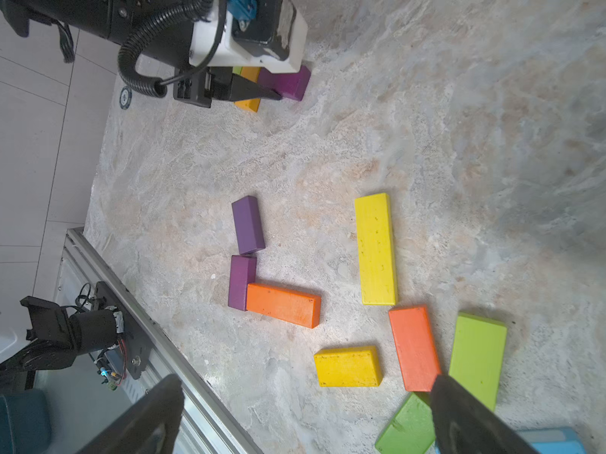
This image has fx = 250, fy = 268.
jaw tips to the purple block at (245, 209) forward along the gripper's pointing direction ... 0.23 m
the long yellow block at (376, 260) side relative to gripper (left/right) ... right
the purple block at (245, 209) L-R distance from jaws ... 0.08 m to the left
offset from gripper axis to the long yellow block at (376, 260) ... 0.06 m to the right; 0.03 m down
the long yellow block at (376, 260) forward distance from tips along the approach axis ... 0.13 m
